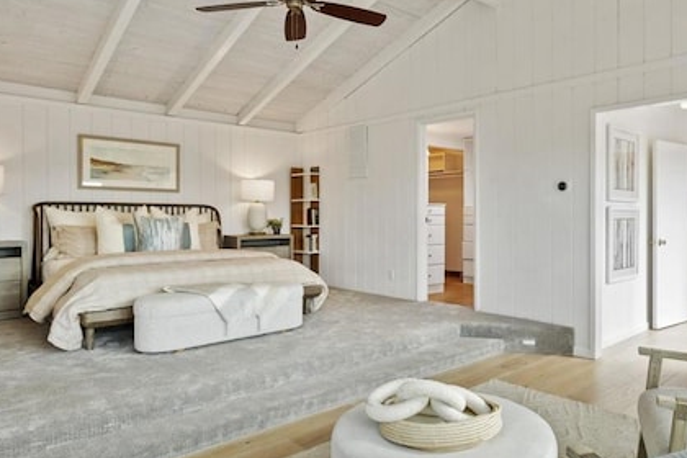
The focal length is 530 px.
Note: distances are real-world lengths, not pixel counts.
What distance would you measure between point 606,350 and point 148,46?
5.37 meters

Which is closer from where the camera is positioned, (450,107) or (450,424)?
(450,424)

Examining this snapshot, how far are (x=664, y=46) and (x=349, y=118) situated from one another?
394cm

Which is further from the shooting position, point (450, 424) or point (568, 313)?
point (568, 313)

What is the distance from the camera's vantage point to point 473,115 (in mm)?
5373

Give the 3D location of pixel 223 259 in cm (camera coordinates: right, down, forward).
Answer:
(-111, 29, 517)

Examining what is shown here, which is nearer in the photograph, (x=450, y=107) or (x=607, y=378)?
(x=607, y=378)

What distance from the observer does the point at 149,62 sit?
604cm

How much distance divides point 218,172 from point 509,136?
4.11 m

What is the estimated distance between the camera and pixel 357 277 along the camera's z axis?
22.7 ft

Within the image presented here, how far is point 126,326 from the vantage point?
16.3ft

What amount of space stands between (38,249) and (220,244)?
1.95 m

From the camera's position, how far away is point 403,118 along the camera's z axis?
620 centimetres

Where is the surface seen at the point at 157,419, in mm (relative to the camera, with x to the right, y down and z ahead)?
(-1010, 1056, 3063)

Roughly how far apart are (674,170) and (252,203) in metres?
5.32

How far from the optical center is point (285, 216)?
8133 mm

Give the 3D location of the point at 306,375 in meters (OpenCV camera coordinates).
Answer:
(-0.24, 1.01, 3.69)

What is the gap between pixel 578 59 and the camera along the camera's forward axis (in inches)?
176

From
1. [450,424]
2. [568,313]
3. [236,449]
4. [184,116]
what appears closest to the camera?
[450,424]

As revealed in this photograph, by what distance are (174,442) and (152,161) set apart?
4.79 metres

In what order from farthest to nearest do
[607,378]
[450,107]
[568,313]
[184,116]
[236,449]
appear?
[184,116] > [450,107] > [568,313] > [607,378] > [236,449]

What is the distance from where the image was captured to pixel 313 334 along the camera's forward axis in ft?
14.6

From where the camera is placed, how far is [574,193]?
4509 mm
